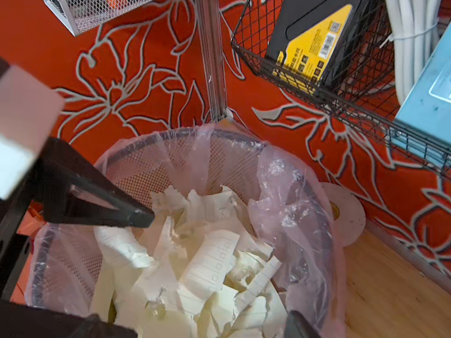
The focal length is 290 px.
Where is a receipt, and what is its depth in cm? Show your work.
Pixel: (202, 279)
Edge pixels: (183, 310), (232, 232)
Span in pixels = sqrt((232 - 183)^2 + (310 - 232)^2) = 92 px
Real span: about 7.9 cm
Distance from the camera = focal length * real span / span in pixels = 290 * 7.9 / 92 = 24.9 cm
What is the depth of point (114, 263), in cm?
29.6
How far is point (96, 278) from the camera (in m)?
0.295
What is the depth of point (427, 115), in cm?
22.1
